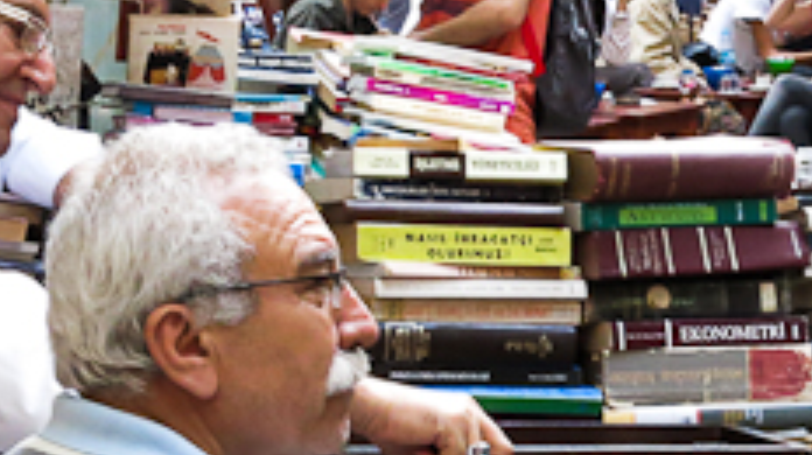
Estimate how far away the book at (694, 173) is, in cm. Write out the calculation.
Edge pixels: (568, 173), (795, 165)
True size ≈ 34.9 cm
Size in the image = √((795 - 568)² + (173 - 165)²) = 227 px
Focal length ≈ 2310 px
Distance from the camera = focal length · true size / size in the image = 2310 · 34.9 / 227 = 355.1 cm
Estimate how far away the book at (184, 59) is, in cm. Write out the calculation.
Edge pixels: (128, 55), (238, 55)
True size ≈ 22.8 cm
Size in the image = 238 - 128 = 110 px
Distance from the camera = focal length · true size / size in the image = 2310 · 22.8 / 110 = 478.8 cm
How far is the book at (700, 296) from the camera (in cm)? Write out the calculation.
Edge pixels: (586, 302), (811, 293)
True size ≈ 35.6 cm
Size in the image = √((811 - 586)² + (302 - 293)²) = 225 px
Distance from the camera = focal length · true size / size in the image = 2310 · 35.6 / 225 = 365.5 cm
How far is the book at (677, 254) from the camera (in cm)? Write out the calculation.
Edge pixels: (575, 255), (807, 247)
True size ≈ 36.0 cm
Size in the image = √((807 - 575)² + (255 - 247)²) = 232 px
Distance from the camera = focal length · true size / size in the image = 2310 · 36.0 / 232 = 358.4 cm
